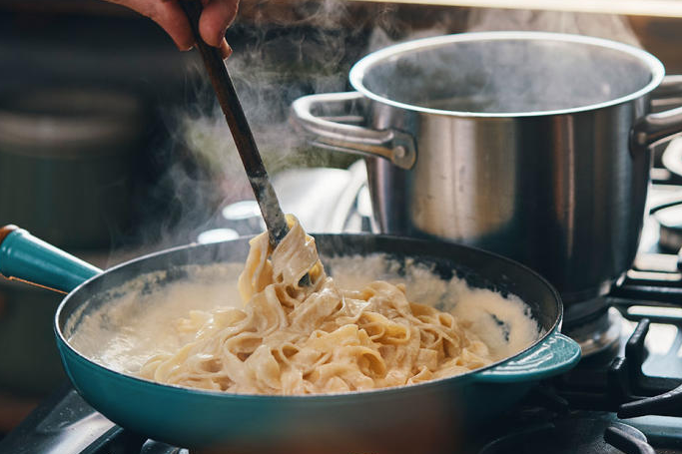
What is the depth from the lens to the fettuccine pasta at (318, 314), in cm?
155.4
